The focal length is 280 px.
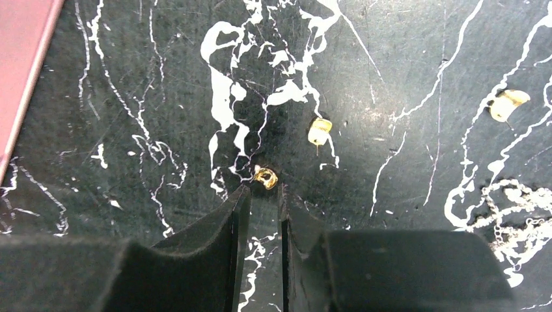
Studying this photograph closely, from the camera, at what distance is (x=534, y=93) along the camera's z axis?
0.124 meters

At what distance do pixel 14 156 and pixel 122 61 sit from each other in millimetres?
102

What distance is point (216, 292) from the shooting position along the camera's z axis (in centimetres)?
7.7

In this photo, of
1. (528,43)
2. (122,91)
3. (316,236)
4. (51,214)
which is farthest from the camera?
(51,214)

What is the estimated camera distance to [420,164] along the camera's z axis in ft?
0.478

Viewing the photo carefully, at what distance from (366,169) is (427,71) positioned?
55 millimetres

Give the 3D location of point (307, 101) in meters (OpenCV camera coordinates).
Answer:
(0.015, -0.028, 0.135)

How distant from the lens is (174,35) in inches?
4.96

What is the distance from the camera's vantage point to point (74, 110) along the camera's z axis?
0.489 feet

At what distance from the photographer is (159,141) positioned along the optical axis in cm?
15.4

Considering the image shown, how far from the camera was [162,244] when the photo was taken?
7.6 centimetres

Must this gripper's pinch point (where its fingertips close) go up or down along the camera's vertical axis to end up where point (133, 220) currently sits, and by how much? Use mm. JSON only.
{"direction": "down", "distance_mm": 23}

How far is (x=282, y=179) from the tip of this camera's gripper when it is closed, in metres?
0.016

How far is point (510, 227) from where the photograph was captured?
156 millimetres

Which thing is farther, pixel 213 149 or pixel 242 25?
pixel 213 149

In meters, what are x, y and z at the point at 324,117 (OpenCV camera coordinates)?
(0.023, -0.020, 0.138)

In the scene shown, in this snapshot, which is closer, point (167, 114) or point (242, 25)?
point (242, 25)

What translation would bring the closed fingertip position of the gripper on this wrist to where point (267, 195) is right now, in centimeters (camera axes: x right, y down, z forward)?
(0.3, 0.4, 1.5)

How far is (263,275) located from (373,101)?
0.458 feet

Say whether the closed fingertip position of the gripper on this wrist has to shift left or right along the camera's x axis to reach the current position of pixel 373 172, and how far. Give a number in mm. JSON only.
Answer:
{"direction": "right", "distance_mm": 60}

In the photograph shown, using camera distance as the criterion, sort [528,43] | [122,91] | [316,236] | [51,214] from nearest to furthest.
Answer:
[316,236], [528,43], [122,91], [51,214]

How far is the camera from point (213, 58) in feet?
0.425

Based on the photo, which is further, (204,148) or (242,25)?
(204,148)

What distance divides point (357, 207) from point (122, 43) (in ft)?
0.484

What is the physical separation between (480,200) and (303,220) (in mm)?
118

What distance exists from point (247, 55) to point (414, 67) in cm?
7.4

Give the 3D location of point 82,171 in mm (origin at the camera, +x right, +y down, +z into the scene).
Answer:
(-117, 8, 169)
